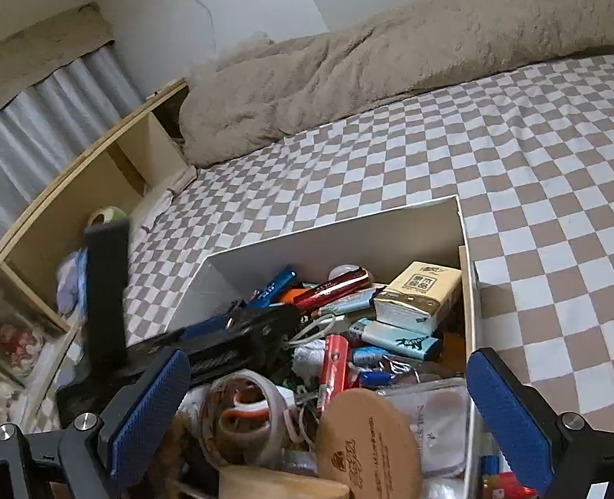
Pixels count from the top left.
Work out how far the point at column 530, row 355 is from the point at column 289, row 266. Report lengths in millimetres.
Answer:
271 millimetres
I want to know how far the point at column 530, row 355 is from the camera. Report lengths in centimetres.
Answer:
23.5 centimetres
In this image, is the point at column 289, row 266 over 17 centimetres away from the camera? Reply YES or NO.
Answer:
YES
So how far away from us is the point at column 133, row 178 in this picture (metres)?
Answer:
1.179 metres
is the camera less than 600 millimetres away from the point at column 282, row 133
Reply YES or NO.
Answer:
NO
